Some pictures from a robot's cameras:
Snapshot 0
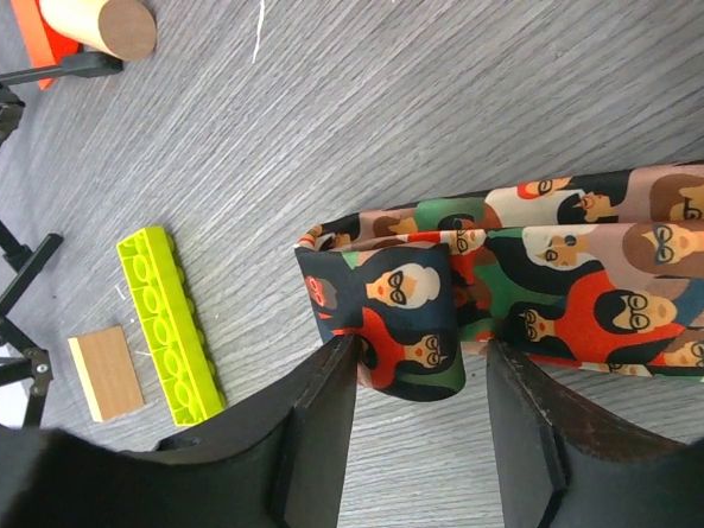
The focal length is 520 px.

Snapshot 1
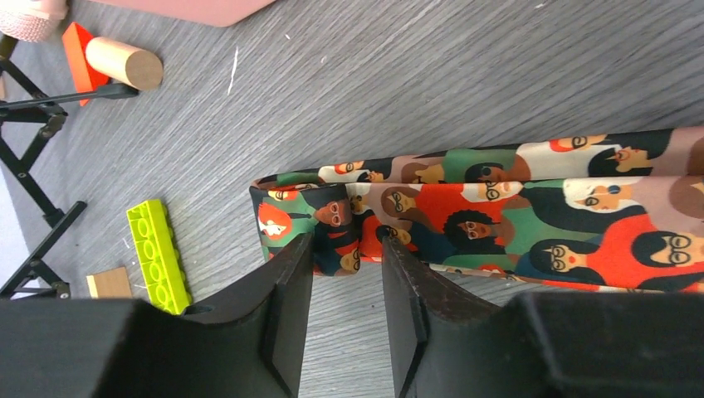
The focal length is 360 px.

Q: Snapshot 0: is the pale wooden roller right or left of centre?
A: left
